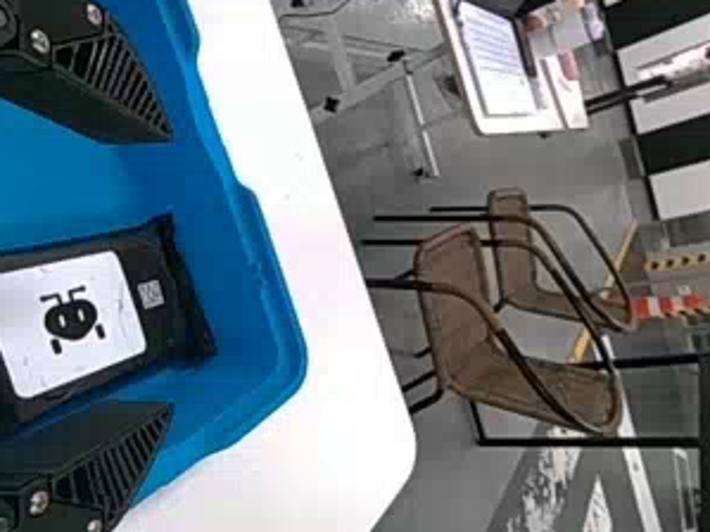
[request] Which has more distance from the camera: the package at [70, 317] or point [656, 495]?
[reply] point [656, 495]
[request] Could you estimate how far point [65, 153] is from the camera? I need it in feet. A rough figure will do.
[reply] 1
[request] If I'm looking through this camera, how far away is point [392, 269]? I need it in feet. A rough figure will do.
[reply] 7
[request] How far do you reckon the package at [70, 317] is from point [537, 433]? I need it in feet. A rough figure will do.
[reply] 10
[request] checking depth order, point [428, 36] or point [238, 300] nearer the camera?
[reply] point [238, 300]
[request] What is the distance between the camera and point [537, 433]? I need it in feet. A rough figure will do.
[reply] 10
